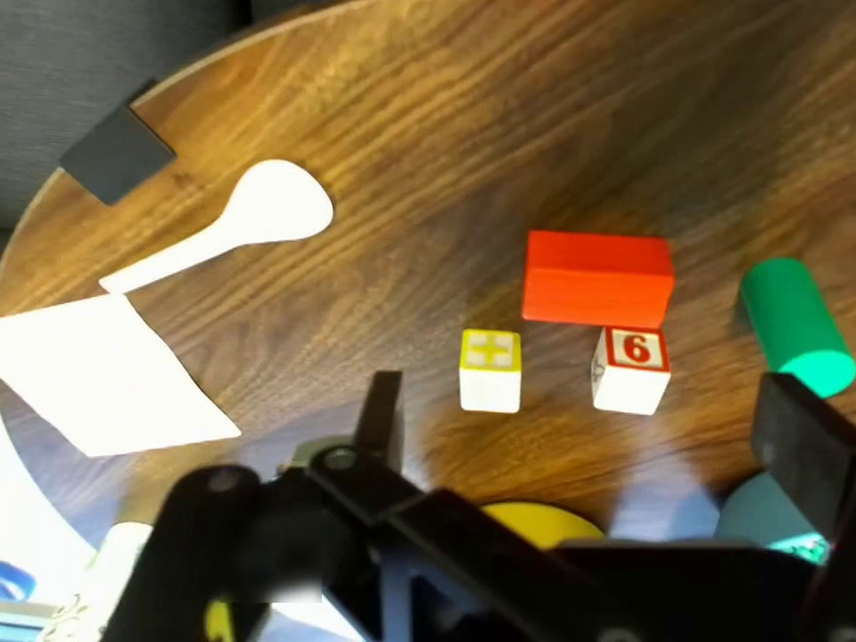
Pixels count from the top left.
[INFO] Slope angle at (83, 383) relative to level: 1 degree
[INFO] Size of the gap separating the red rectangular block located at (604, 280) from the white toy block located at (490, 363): 0.038 meters
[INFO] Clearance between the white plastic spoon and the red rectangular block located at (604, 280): 0.085 meters
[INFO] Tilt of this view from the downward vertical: 44 degrees
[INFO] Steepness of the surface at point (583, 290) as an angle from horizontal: 2 degrees
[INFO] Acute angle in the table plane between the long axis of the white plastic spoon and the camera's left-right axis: 36 degrees
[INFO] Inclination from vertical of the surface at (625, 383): 85 degrees
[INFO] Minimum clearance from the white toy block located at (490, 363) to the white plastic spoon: 0.089 meters
